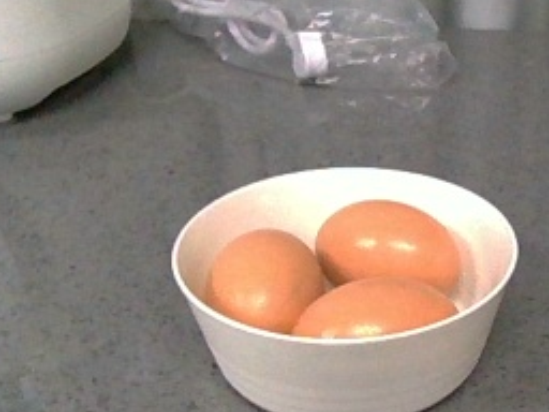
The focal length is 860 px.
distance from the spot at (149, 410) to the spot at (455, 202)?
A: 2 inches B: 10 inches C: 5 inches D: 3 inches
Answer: C: 5 inches
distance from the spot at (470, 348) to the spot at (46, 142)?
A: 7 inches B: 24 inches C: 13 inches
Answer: C: 13 inches
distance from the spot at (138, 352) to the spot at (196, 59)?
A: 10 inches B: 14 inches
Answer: B: 14 inches
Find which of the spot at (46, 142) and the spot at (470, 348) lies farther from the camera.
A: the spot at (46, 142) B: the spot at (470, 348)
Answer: A: the spot at (46, 142)
